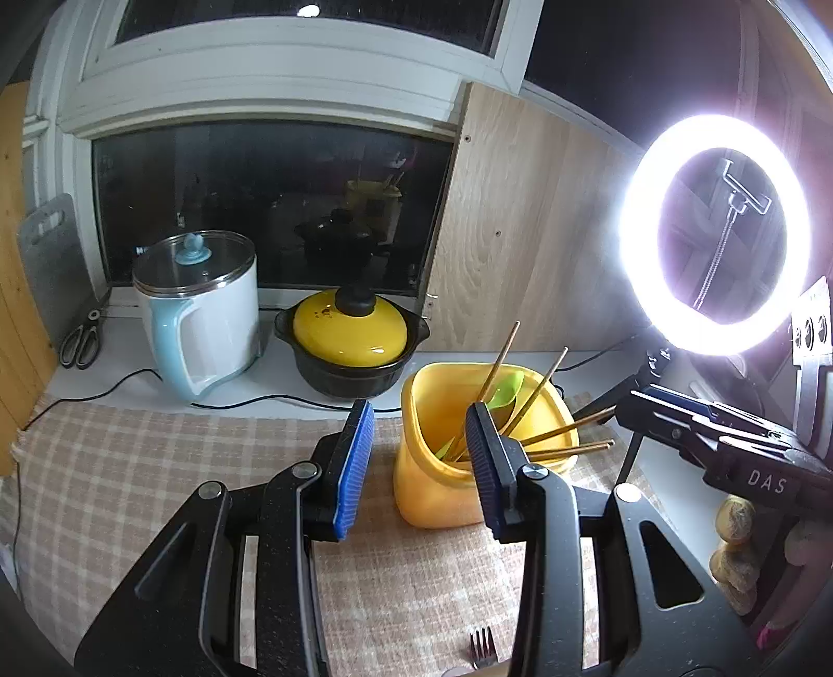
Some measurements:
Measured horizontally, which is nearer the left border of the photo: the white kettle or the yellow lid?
The white kettle

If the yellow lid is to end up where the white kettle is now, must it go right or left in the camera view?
Left

